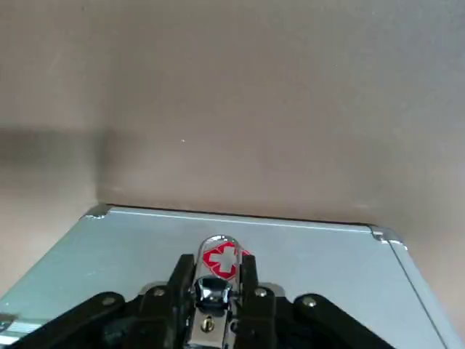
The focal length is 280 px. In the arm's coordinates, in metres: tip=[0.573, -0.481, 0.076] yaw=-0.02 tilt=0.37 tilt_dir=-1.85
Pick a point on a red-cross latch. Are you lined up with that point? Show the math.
Red-cross latch: at (220, 261)
Where the gripper would land: (219, 266)
Gap right in the picture ≈ 0.000 m
Gap up in the picture ≈ -0.001 m
Picture right, in the arm's axes = (cos(yaw), sin(yaw)) = (cos(-0.02), sin(-0.02)) = (1.000, -0.020)
Picture up, in the arm's axes = (-sin(yaw), cos(yaw)) = (0.020, 1.000)
Move = gap right × picture right + gap up × picture up = 0.000 × (1.000, -0.020) + (-0.001) × (0.020, 1.000) = (0.000, -0.001) m
Goal = tip + move = (0.573, -0.481) + (0.000, -0.001) = (0.573, -0.482) m
Distance to move = √(0.000² + (-0.001)²) = 0.001 m
Lined up (within 0.02 m)? 0.001 < 0.02, so yes
